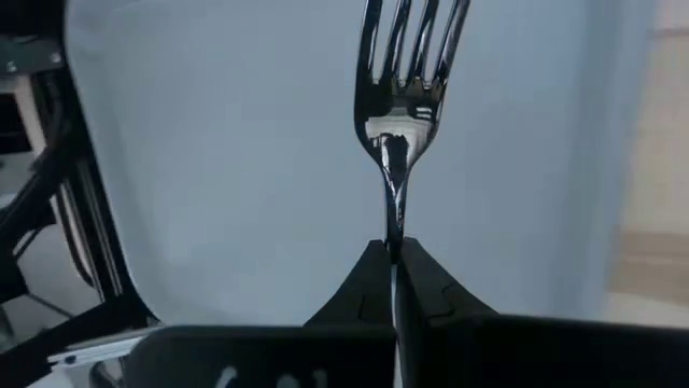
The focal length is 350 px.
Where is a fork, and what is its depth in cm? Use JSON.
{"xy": [398, 104], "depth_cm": 10.0}
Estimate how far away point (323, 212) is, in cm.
25.6
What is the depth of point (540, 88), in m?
0.17
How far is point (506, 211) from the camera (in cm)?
19.7
